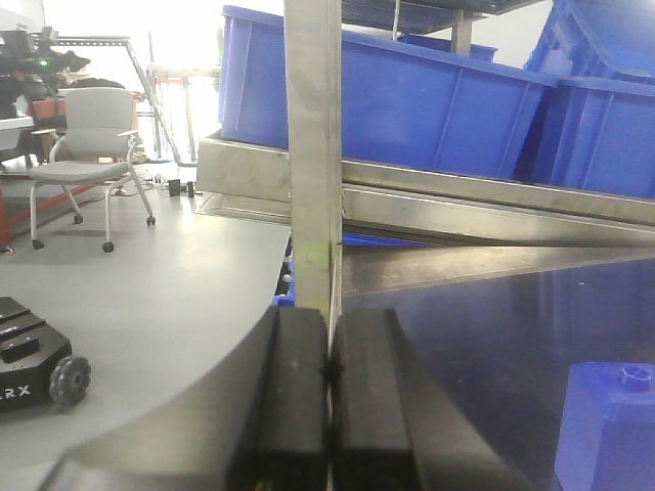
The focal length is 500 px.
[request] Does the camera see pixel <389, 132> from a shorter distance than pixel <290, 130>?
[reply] no
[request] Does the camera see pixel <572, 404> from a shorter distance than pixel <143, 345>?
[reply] yes
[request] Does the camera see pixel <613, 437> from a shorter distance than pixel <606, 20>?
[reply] yes
